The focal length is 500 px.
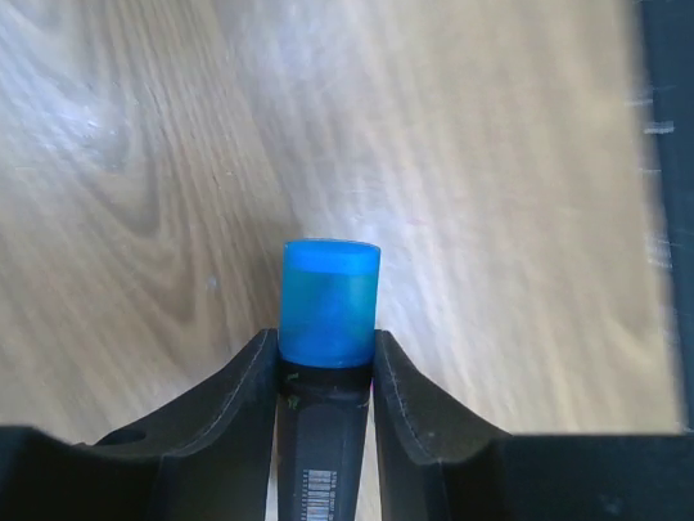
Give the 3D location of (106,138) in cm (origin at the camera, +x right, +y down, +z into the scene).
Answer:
(-7.0, -3.6, 14.7)

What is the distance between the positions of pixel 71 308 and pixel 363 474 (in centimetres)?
12.0

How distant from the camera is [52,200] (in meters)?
0.146

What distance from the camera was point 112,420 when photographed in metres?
0.161

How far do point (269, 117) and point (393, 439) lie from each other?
11.7 cm

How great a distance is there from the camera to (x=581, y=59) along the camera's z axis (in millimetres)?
188

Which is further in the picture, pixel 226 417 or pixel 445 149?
pixel 445 149

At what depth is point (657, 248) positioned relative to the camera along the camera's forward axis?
21.5 cm

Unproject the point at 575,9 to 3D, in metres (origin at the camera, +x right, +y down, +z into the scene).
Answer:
(0.083, -0.091, 0.184)

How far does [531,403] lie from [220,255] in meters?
0.142

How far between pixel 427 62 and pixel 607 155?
84 mm

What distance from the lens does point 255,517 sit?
0.331ft

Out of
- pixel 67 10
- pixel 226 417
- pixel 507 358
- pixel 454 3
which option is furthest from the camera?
pixel 507 358

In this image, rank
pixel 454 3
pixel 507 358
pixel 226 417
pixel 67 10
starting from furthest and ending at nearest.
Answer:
1. pixel 507 358
2. pixel 454 3
3. pixel 67 10
4. pixel 226 417

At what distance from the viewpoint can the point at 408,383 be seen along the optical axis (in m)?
0.099

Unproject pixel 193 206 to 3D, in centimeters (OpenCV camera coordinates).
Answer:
(-4.8, -1.7, 15.7)

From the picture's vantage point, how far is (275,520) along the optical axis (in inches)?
7.25

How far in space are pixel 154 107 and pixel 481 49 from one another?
4.34 inches

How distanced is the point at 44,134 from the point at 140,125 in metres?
0.026

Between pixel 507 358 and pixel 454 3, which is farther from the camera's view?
pixel 507 358

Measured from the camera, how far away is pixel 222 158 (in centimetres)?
15.8

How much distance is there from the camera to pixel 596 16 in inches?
7.36

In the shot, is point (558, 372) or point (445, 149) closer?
point (445, 149)
